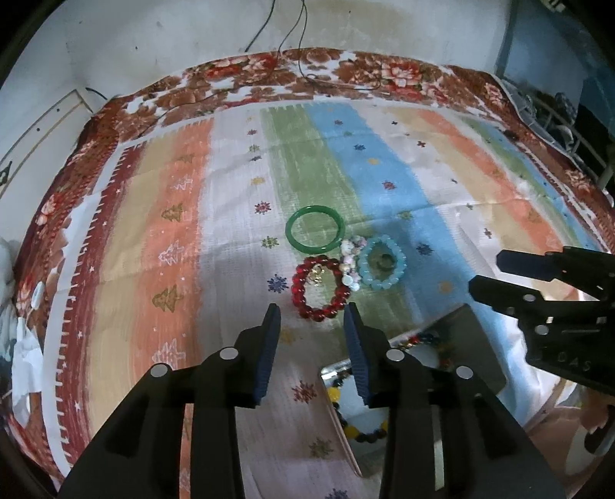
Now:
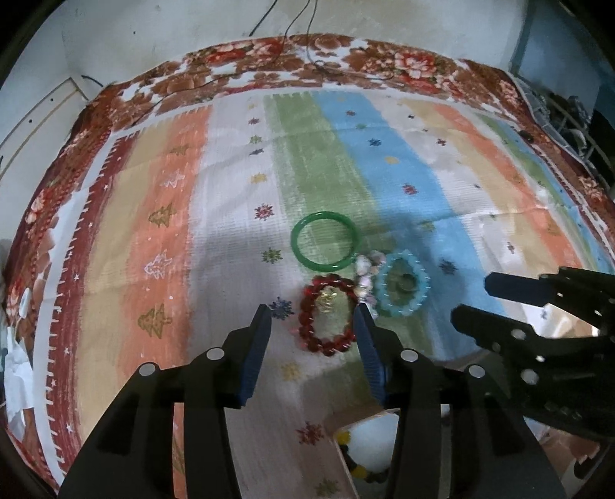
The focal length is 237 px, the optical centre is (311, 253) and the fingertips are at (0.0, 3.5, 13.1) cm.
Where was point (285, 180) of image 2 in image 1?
[280, 181]
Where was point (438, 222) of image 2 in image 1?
[415, 212]
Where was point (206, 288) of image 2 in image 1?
[214, 270]
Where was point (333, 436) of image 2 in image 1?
[325, 395]
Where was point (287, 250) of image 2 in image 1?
[283, 237]
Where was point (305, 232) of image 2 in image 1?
[297, 223]
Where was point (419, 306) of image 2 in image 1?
[397, 280]
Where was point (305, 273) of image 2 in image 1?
[297, 255]
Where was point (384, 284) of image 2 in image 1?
[366, 263]
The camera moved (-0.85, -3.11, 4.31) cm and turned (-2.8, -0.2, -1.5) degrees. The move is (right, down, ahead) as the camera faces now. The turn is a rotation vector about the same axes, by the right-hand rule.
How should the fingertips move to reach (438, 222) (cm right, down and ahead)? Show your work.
In image 1: (415, 212)
Lens distortion: too large to triangulate
Depth: about 26.9 cm
Right of the camera: about 16.1 cm
Down from the camera: about -4.0 cm
From the fingertips = (right, down, depth) - fingertips = (16.1, -4.0, 26.9) - (0.0, 3.5, 13.1) = (16.1, -7.5, 13.8) cm
Between the fingers? no
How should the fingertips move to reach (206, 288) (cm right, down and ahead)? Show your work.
In image 1: (214, 270)
Lens distortion: too large to triangulate
Depth: about 21.6 cm
Right of the camera: about -10.4 cm
Down from the camera: about 3.5 cm
From the fingertips = (right, down, depth) - fingertips = (-10.4, 3.5, 21.6) - (0.0, 3.5, 13.1) = (-10.4, 0.0, 8.5) cm
Between the fingers? no
